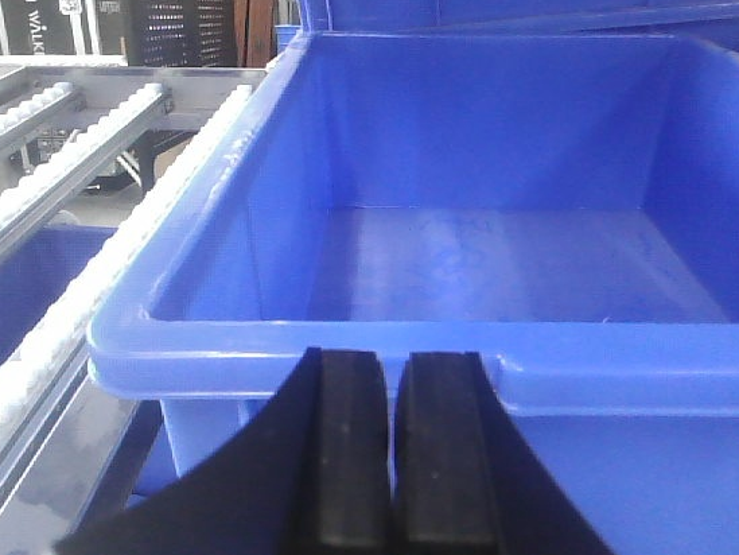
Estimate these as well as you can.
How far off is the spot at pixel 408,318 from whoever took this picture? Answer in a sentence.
The spot at pixel 408,318 sits about 49.4 cm away.

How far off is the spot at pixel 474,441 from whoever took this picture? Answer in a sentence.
The spot at pixel 474,441 sits about 9.0 cm away.

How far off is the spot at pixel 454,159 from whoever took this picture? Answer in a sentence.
The spot at pixel 454,159 sits about 62.4 cm away.

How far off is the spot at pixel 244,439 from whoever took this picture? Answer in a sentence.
The spot at pixel 244,439 sits about 8.9 cm away.

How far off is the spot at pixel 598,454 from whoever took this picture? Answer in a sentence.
The spot at pixel 598,454 sits about 20.7 cm away.

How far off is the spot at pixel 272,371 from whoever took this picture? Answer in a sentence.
The spot at pixel 272,371 sits about 18.5 cm away.

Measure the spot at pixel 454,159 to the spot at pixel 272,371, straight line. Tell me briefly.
~47.1 cm

